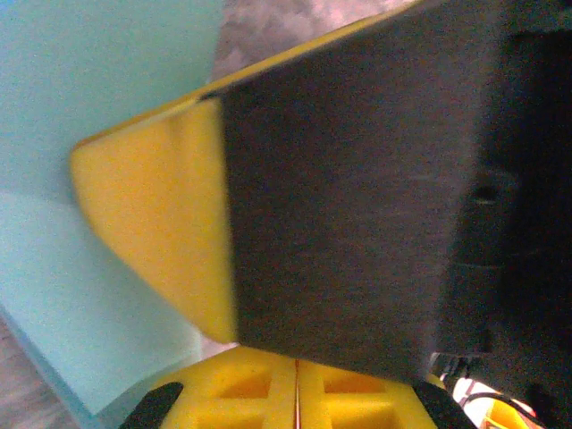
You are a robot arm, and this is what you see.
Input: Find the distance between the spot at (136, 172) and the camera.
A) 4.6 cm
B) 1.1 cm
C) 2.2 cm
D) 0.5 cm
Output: A
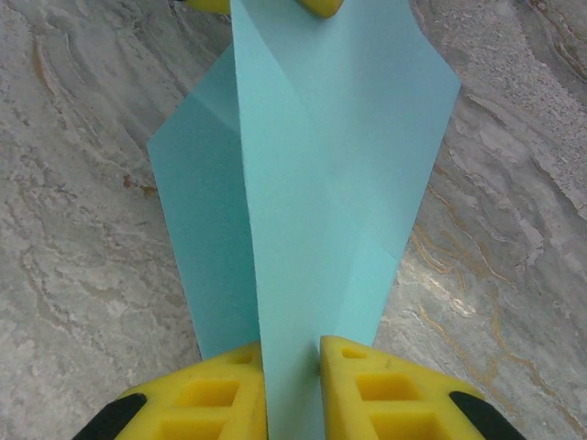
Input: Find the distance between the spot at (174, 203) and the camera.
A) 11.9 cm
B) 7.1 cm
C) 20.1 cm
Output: A
